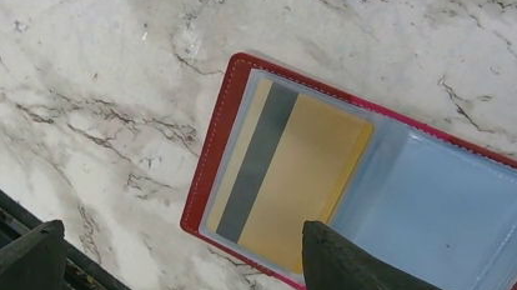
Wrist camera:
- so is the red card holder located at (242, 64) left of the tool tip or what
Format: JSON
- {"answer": false}
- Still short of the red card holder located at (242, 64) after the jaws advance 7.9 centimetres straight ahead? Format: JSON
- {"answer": true}
